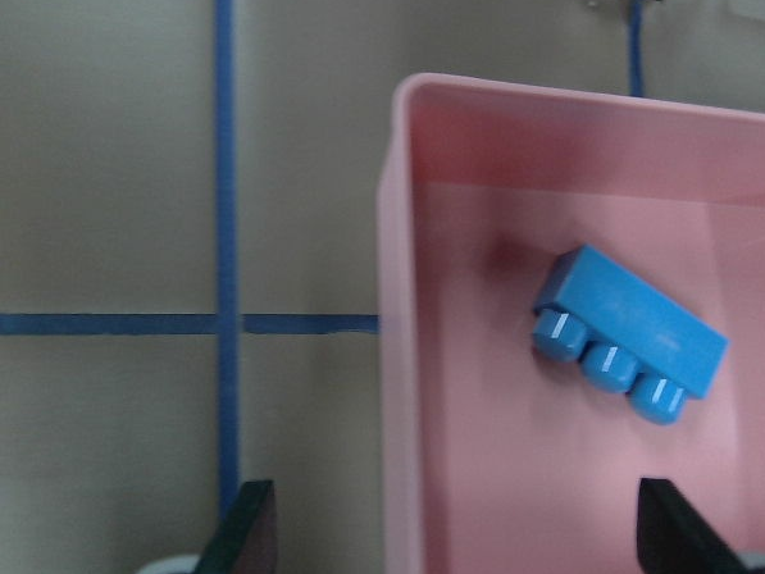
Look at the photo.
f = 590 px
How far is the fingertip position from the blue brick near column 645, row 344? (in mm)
189 mm
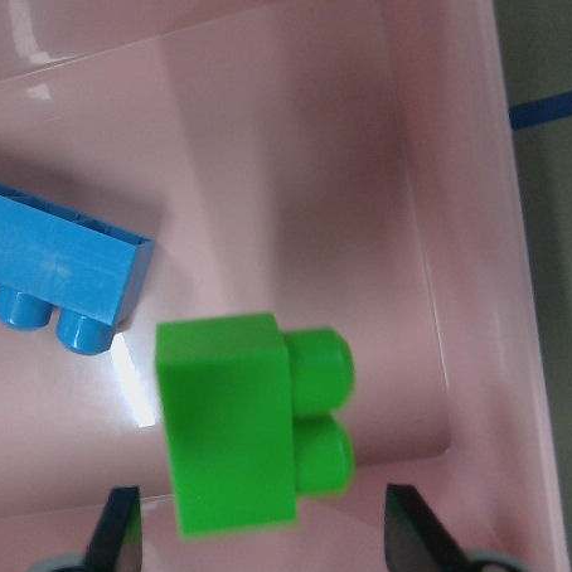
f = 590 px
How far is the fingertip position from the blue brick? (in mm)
150 mm
